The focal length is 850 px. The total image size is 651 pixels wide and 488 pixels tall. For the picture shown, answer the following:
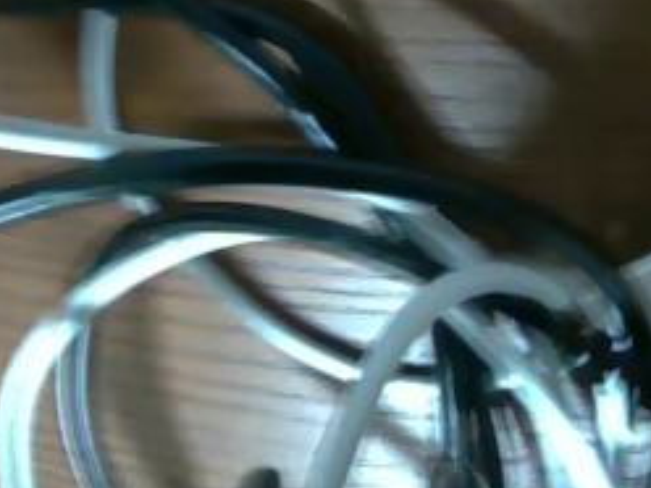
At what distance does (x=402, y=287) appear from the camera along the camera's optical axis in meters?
0.125

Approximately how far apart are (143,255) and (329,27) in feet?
0.149

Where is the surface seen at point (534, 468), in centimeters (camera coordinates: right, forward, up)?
(3.0, 12.3, -3.3)

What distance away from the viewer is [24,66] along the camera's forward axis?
141 millimetres

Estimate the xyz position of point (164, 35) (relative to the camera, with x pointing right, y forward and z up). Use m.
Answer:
(-0.024, 0.129, 0.032)

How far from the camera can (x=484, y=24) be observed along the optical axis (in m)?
0.110

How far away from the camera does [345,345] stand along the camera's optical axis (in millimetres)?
132

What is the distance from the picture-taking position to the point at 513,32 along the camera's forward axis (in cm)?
10.9

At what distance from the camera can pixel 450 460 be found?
0.409 ft

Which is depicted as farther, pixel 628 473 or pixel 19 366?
pixel 19 366

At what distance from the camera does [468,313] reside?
0.114 metres

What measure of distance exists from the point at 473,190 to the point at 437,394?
0.035 meters

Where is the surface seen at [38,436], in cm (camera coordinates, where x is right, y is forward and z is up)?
(-5.6, 16.7, -3.8)

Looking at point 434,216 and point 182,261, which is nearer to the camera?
point 434,216

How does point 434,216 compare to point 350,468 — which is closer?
point 434,216

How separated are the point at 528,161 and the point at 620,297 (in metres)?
0.022

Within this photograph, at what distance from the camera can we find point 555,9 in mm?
106

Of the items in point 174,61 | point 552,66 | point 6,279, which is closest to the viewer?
point 552,66

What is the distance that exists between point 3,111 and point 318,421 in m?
0.075

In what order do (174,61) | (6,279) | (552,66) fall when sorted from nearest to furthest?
(552,66)
(174,61)
(6,279)

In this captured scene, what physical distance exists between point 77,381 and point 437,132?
82 mm

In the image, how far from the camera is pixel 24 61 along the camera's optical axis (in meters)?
0.141
